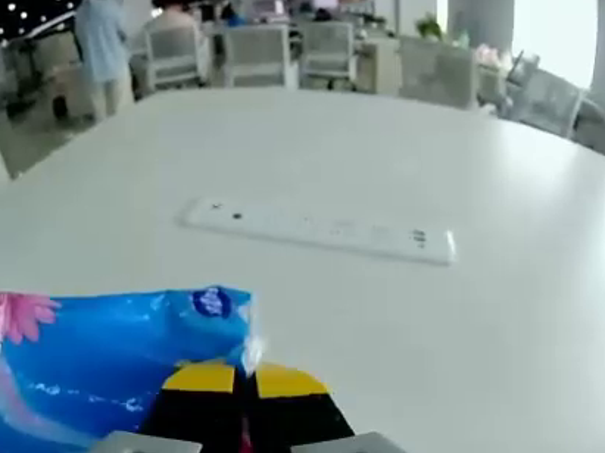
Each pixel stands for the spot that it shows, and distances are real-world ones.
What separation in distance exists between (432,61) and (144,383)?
1.752 meters

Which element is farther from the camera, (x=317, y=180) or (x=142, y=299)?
(x=317, y=180)

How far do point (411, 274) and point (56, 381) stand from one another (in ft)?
0.890

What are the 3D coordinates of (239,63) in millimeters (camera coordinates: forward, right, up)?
(2017, -416, 1181)

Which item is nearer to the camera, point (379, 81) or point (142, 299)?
point (142, 299)

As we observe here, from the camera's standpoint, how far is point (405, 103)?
0.711m

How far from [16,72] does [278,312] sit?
555.1cm

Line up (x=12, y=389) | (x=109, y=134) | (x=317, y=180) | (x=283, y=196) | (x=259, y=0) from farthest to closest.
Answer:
(x=259, y=0) → (x=109, y=134) → (x=317, y=180) → (x=283, y=196) → (x=12, y=389)

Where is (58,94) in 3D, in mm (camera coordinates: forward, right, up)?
(3302, -3537, 2024)

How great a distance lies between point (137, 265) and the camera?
0.884ft

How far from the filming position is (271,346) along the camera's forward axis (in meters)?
0.215

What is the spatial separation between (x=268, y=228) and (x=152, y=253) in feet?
0.398

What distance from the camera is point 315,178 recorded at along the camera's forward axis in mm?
403

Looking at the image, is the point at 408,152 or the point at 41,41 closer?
the point at 408,152

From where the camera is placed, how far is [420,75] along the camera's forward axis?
4.812 feet

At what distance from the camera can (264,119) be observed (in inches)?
22.95

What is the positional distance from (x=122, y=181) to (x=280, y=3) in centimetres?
296.3

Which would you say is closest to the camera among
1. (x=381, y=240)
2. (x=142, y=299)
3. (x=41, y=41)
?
(x=142, y=299)

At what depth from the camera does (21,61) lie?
2835mm

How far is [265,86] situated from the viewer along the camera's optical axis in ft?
6.809

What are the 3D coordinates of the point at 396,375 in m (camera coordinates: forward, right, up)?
(0.197, 0.070, -0.104)

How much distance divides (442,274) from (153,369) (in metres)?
0.257

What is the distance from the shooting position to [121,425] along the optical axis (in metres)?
0.078
